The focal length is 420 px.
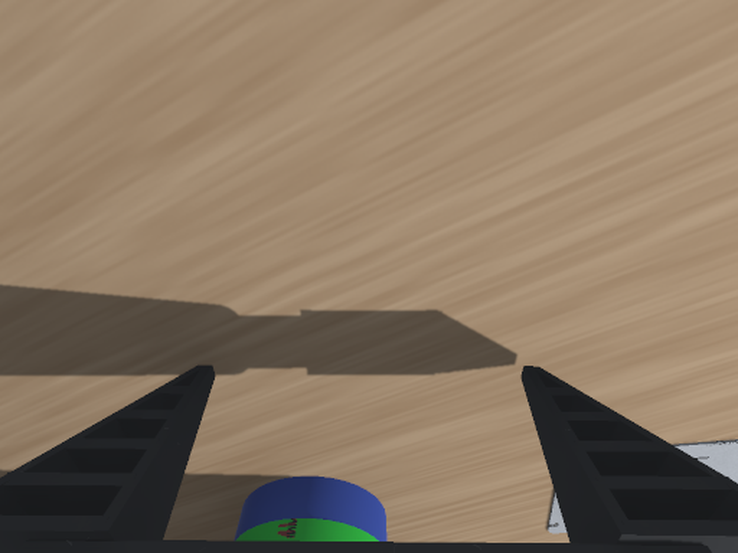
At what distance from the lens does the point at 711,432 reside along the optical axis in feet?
0.454

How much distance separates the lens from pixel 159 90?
8.2 centimetres

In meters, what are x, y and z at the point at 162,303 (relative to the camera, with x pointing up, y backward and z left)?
(-0.007, -0.110, 0.054)

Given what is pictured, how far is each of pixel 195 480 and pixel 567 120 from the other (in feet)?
0.539

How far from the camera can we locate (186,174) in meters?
0.091

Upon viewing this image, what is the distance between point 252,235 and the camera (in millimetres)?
99

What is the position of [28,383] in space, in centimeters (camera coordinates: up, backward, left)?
(-3.3, -12.7, 10.3)

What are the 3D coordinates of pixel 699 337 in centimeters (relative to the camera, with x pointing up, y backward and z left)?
(-1.7, -11.6, -9.2)

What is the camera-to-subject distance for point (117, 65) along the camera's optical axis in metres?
0.080

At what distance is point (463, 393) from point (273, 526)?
0.078 metres

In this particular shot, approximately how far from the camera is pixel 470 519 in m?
0.168

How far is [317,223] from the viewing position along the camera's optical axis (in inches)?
3.84

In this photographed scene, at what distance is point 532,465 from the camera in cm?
14.9

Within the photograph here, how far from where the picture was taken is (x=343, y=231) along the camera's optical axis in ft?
0.323
